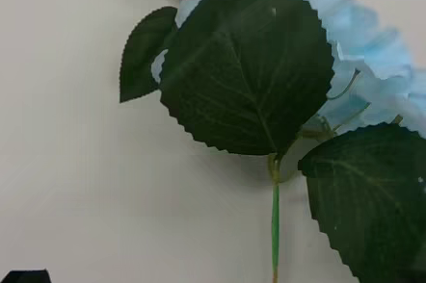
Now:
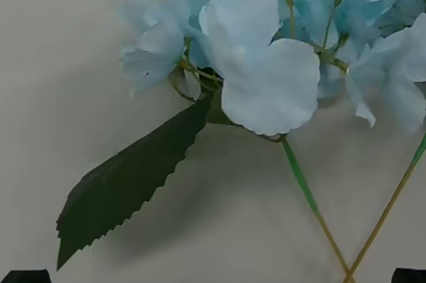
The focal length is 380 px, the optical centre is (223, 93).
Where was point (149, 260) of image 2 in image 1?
out of view
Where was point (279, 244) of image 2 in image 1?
out of view
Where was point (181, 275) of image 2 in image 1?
out of view
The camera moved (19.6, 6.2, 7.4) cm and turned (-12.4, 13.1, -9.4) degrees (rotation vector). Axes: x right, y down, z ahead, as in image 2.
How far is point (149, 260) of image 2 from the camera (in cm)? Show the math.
Match in image 1: out of view, so can't triangulate
Estimated depth ≈ 20.9 cm
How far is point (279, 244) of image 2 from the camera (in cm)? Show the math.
Match in image 1: out of view, so can't triangulate
Estimated depth ≈ 23.3 cm
